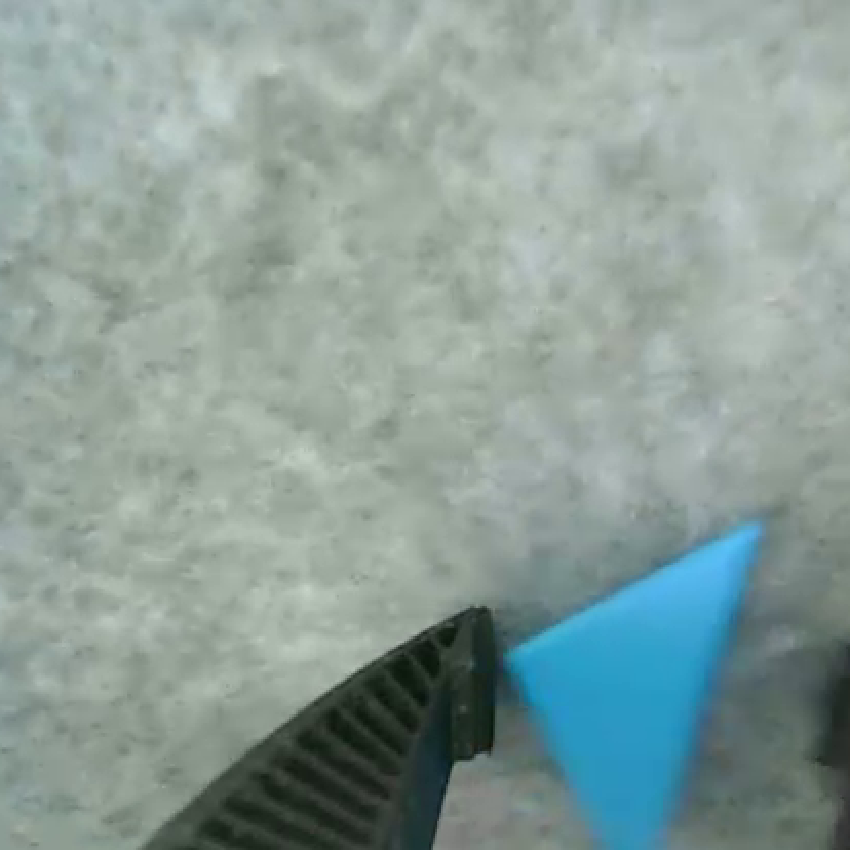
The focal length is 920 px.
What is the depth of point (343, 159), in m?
0.108
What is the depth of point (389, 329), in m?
0.112
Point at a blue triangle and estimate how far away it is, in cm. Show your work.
Position in the image: (614, 682)
Edge pixels: (512, 652), (703, 713)
Size in the image = √((703 − 512)² + (713 − 652)²) = 201 px
True size ≈ 2.4 cm
Distance = focal length × true size ÷ size in the image = 920 × 2.4 ÷ 201 = 11.0 cm
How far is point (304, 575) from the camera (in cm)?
12.1
